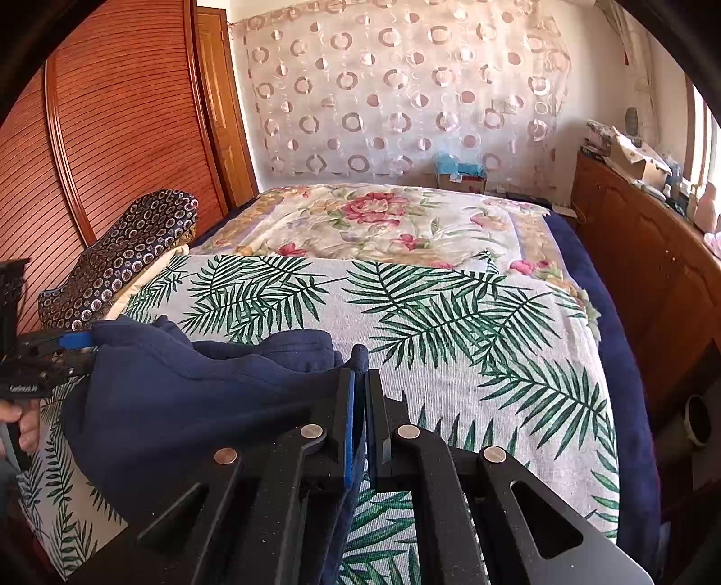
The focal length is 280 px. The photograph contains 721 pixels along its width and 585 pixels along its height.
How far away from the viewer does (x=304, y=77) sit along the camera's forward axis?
1.422 metres

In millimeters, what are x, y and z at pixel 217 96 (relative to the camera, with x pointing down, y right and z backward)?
(-1521, -1000, -1369)

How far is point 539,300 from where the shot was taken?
0.251 meters

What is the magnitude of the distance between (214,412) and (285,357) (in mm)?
67

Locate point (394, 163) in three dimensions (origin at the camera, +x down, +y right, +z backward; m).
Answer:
(-1.011, 0.260, -1.732)

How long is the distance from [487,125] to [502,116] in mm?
126

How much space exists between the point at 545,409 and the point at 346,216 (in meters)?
0.969

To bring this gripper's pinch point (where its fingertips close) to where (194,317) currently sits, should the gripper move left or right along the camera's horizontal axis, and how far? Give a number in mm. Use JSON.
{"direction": "left", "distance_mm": 192}

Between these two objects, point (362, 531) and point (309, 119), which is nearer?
point (362, 531)

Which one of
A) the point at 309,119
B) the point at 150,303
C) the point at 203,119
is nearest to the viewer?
the point at 150,303

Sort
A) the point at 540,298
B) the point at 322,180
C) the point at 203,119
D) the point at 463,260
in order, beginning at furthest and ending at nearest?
the point at 322,180, the point at 203,119, the point at 463,260, the point at 540,298

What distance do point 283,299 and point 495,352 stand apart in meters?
0.216

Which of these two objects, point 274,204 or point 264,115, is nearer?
point 274,204

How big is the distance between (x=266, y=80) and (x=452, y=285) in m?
2.201

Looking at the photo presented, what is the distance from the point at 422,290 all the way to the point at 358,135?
1822mm

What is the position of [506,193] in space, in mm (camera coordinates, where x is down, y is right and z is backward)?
(-762, 978, -1532)

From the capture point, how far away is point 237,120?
5.416 feet

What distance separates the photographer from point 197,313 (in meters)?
0.293

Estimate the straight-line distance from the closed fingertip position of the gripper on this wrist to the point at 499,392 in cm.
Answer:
12.2

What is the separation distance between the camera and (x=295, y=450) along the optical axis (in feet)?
0.225

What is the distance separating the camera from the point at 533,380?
7.29 inches

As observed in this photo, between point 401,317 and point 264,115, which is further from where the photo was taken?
point 264,115

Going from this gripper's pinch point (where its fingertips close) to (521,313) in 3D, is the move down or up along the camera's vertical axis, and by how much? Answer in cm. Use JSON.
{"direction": "up", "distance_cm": 3.2}

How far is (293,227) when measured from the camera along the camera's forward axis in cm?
99.1

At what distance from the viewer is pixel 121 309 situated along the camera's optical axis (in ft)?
1.028

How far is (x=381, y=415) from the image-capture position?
8.6cm

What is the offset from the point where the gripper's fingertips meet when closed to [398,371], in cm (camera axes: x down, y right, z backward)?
(1.2, 3.1, -8.2)
